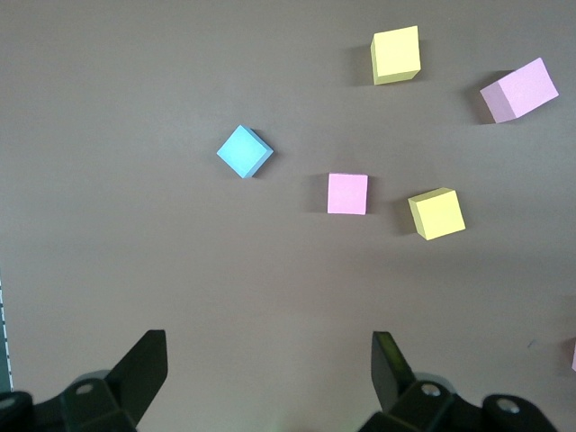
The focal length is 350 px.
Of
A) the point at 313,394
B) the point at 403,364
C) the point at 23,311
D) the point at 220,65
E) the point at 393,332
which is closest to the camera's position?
the point at 403,364

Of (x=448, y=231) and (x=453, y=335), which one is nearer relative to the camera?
(x=448, y=231)

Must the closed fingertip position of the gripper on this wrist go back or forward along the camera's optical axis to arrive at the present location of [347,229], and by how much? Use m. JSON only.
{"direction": "forward", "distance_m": 0.451}

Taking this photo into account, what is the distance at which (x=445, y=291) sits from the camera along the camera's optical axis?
61.2 cm

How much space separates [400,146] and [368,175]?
0.07 metres

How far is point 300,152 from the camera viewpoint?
604 mm

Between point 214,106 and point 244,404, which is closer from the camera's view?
point 214,106

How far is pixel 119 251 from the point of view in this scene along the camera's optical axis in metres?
0.68

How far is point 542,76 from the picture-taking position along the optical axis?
18.94 inches

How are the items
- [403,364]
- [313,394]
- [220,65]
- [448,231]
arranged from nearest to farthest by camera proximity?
[403,364] < [448,231] < [220,65] < [313,394]

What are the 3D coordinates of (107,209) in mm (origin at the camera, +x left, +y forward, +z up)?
(352, 667, 20)

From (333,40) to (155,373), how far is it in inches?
22.38

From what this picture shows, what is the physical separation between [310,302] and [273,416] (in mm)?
257

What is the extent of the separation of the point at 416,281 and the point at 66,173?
68.5cm

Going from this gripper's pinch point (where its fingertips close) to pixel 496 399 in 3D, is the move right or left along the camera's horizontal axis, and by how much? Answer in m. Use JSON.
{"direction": "right", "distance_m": 0.070}

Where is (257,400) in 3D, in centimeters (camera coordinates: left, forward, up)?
(6.6, 69.7, -36.2)

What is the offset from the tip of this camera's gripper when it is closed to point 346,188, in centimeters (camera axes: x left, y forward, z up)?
(-9.8, 38.1, 11.1)

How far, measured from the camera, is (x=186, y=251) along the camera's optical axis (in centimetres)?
66.2

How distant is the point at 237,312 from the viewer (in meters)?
0.67

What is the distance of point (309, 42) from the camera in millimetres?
572

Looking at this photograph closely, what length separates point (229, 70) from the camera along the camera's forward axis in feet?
1.95

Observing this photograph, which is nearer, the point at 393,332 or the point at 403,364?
the point at 403,364

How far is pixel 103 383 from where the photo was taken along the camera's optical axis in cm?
10.8

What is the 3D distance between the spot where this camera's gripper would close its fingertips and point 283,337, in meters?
0.53

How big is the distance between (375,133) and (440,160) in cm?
11.6

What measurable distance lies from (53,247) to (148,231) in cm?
21.0

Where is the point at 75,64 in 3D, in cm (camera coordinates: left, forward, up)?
(39.1, 62.7, 28.2)
